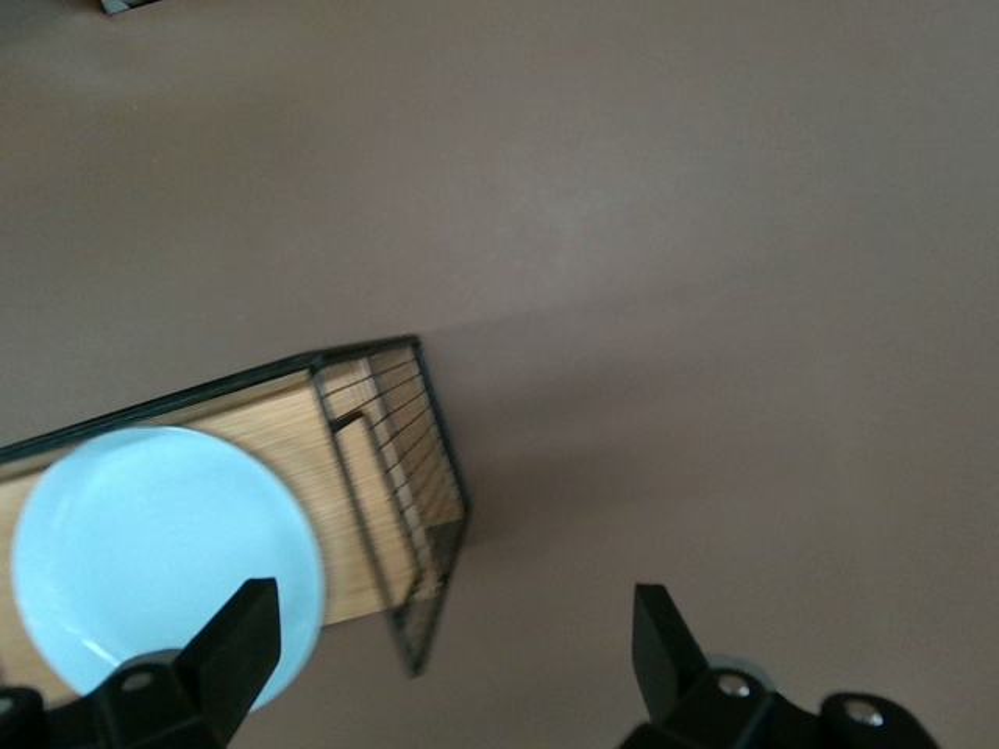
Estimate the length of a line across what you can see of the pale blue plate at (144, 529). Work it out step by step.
True span ~ 18.8 cm
Edges: (13, 549), (322, 577)
Apparent span = sqrt((322 - 13)**2 + (577 - 549)**2) = 310 px
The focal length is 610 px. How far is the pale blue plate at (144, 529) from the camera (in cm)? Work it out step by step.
Depth = focal length * true span / apparent span = 610 * 18.8 / 310 = 37.0 cm
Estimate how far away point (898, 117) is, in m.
0.466
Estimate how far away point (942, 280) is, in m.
0.478
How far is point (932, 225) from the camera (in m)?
0.474
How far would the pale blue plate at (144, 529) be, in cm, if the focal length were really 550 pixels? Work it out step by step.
Depth = focal length * true span / apparent span = 550 * 18.8 / 310 = 33.4 cm
